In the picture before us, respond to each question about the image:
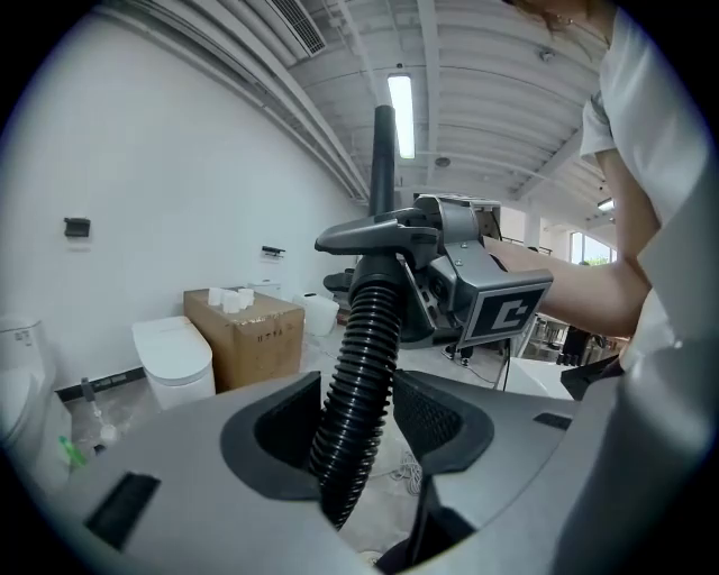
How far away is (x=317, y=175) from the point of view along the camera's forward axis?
7.319 ft

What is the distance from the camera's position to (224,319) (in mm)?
733

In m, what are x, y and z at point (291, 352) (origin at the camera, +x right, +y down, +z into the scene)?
(-0.467, 0.440, 1.123)

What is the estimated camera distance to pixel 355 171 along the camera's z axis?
233.3 cm

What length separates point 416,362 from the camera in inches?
74.61

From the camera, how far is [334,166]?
2272mm

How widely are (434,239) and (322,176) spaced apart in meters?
2.907

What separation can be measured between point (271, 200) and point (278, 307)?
4.222 feet

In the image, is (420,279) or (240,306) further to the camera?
(240,306)

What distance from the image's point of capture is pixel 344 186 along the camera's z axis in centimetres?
305.2

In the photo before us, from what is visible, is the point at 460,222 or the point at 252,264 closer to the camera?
the point at 460,222

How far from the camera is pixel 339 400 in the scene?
8.3cm

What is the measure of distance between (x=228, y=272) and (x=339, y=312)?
6.533ft

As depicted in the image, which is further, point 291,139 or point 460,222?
point 291,139

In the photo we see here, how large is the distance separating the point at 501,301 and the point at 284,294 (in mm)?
2343

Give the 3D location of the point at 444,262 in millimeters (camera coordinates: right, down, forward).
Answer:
(64, -21, 117)

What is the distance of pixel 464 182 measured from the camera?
2407mm

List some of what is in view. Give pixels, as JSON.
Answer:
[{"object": "ribbed hose", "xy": [363, 370]}]
